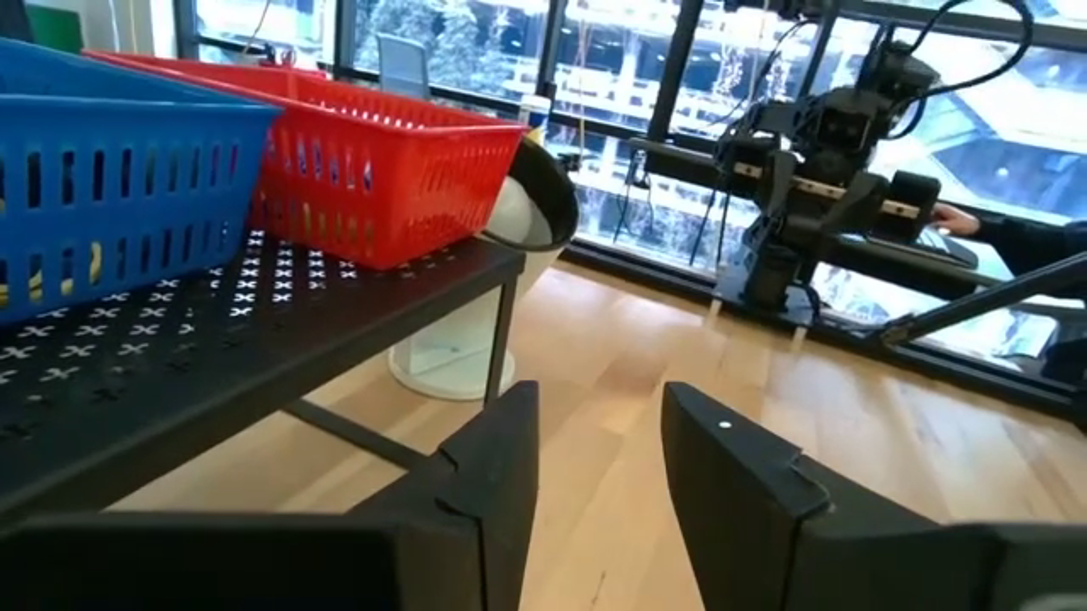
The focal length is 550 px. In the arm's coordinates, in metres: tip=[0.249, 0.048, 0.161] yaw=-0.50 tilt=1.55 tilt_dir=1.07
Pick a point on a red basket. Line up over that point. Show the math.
Red basket: pixel (386, 163)
Going straight down, the gripper lands: below the picture
Offset right in the picture ≈ -0.073 m
Offset up in the picture ≈ 0.100 m
Picture right, in the arm's axes = (cos(yaw), sin(yaw)) = (cos(-0.50), sin(-0.50)) = (0.878, -0.479)
Picture up, in the arm's axes = (-sin(yaw), cos(yaw)) = (0.479, 0.878)
Move = offset right * picture right + offset up * picture up = -0.073 * (0.878, -0.479) + 0.100 * (0.479, 0.878) = (-0.016, 0.123) m
Target = tip + move = (0.249, 0.048) + (-0.016, 0.123) = (0.233, 0.171) m
Length of the move = sqrt((-0.016)^2 + 0.123^2) = 0.124 m
Already lined up (within 0.02 m)? 0.124 >= 0.02, so no
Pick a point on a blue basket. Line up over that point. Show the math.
Blue basket: pixel (129, 145)
Going straight down, the gripper lands: below the picture
Offset right in the picture ≈ -0.129 m
Offset up in the picture ≈ 0.055 m
Picture right, in the arm's axes = (cos(yaw), sin(yaw)) = (cos(-0.50), sin(-0.50)) = (0.878, -0.479)
Picture up, in the arm's axes = (-sin(yaw), cos(yaw)) = (0.479, 0.878)
Move = offset right * picture right + offset up * picture up = -0.129 * (0.878, -0.479) + 0.055 * (0.479, 0.878) = (-0.087, 0.110) m
Target = tip + move = (0.249, 0.048) + (-0.087, 0.110) = (0.162, 0.158) m
Length of the move = sqrt((-0.087)^2 + 0.110^2) = 0.140 m
Already lined up (within 0.02 m)? 0.140 >= 0.02, so no
